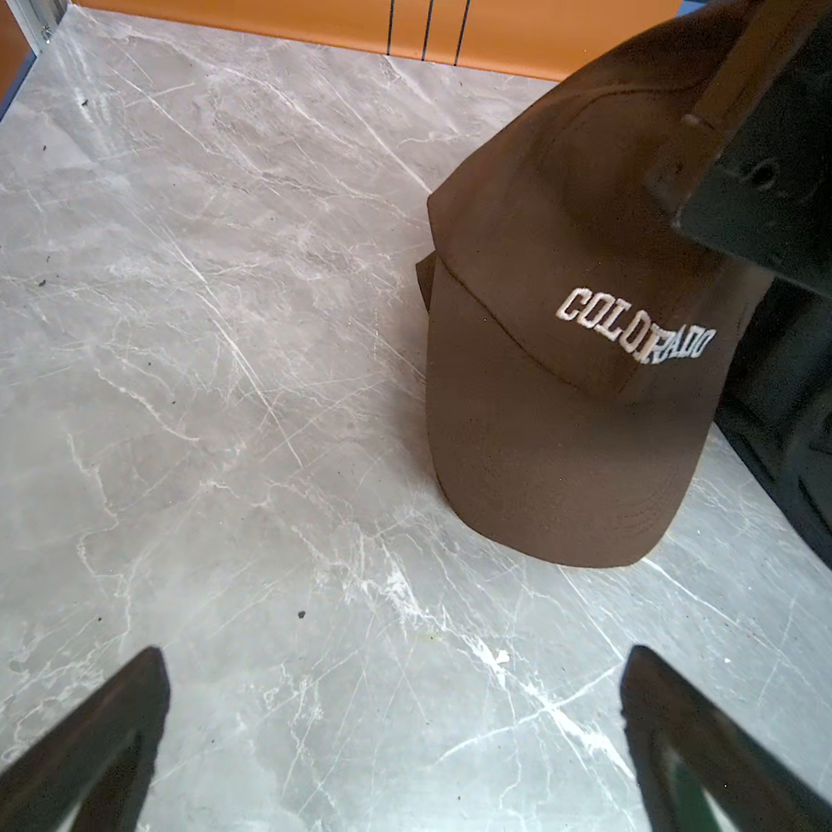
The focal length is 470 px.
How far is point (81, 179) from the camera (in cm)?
36.1
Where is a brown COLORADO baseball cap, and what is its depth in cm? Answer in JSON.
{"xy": [587, 316], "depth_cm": 21.1}
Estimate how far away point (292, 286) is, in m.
0.345
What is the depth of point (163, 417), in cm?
29.4
